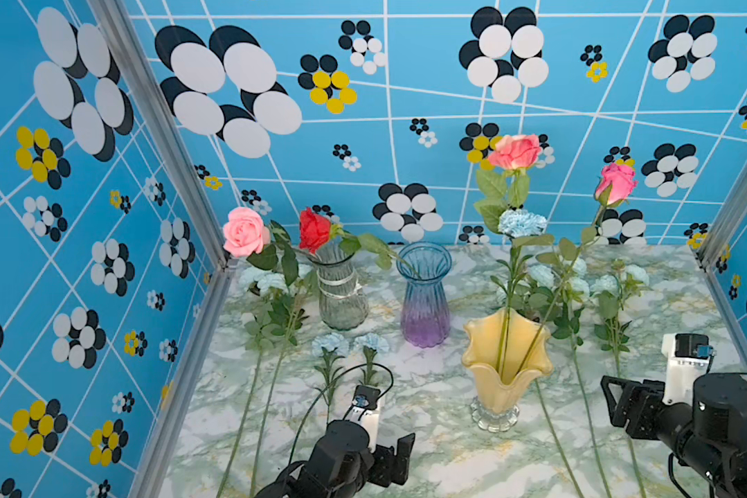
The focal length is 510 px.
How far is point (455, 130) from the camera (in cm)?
101.3
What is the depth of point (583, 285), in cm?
109.7
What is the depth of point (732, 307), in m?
1.18
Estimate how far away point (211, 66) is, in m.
0.91
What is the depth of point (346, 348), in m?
1.04
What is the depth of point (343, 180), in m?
1.11
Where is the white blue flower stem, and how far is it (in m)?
(577, 486), 0.876 m
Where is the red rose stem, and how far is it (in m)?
(316, 228), 0.847 m
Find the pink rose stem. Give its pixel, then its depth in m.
(245, 234), 0.680 m
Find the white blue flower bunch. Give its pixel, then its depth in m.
(581, 381), 1.003 m
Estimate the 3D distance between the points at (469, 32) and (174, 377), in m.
0.89
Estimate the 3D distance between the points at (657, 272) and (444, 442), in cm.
65.2
